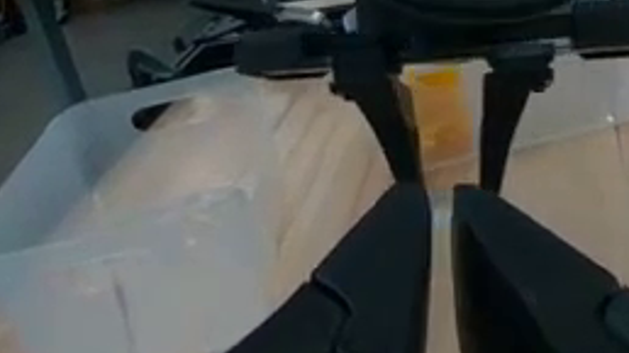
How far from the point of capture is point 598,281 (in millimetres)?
75

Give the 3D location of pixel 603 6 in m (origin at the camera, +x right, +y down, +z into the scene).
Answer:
(0.118, -0.069, 0.309)

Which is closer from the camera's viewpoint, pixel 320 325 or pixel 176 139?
pixel 320 325

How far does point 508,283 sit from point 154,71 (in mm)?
730

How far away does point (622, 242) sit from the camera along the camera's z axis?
40.5cm

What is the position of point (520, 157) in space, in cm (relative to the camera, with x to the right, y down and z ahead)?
(13.5, -1.3, 50.9)

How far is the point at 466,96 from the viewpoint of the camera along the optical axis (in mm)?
506

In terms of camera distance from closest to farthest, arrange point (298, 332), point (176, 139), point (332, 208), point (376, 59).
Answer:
1. point (298, 332)
2. point (376, 59)
3. point (332, 208)
4. point (176, 139)

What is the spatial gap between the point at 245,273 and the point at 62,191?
170 millimetres

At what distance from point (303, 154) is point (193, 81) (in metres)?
0.10

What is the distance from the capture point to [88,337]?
1.366 ft

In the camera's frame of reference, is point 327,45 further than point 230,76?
No

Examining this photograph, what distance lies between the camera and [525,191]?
0.47 meters

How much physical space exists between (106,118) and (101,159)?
3.0 centimetres

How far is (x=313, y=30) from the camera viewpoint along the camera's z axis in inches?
14.04

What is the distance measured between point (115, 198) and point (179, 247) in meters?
0.20

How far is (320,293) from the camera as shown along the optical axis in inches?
2.92

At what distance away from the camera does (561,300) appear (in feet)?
0.23

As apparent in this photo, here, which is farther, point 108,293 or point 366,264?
point 108,293

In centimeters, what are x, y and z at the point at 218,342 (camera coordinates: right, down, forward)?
(-4.9, 8.5, 42.8)

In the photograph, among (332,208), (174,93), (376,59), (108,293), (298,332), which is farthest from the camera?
(174,93)

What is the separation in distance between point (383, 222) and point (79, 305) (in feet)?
1.12

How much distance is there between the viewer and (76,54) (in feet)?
12.41
